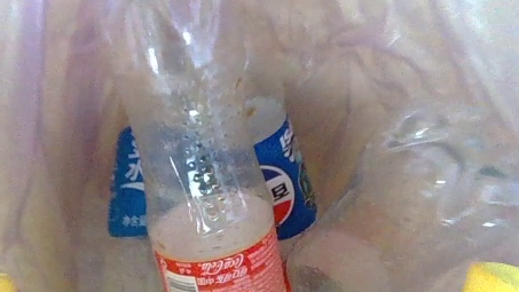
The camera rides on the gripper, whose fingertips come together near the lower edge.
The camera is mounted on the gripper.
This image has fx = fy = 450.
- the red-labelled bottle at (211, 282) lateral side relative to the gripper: left
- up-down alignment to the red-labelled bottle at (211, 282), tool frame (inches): down 3
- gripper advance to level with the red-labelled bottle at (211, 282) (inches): 3
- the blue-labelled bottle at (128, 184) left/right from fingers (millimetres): left 63
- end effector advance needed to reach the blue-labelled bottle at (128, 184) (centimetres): 15
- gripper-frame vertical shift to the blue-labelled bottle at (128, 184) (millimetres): down 76
